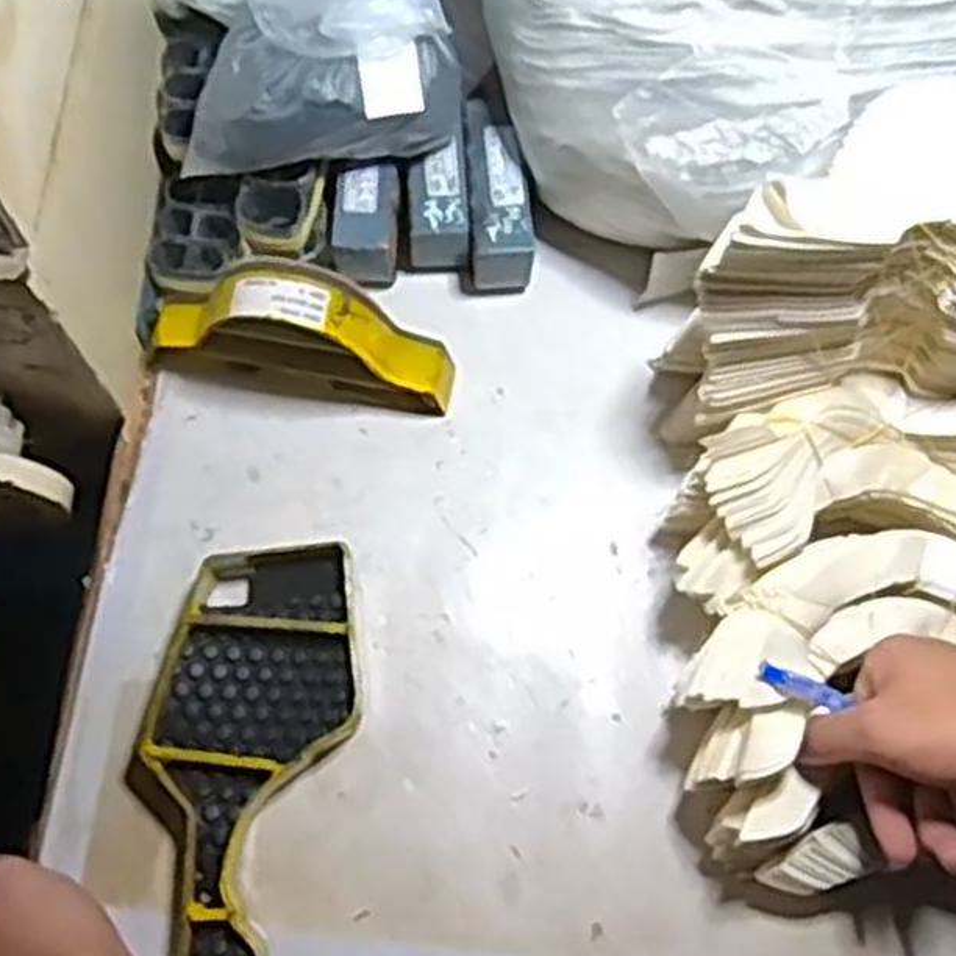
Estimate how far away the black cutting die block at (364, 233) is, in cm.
65.5
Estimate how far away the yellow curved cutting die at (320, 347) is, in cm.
61.7
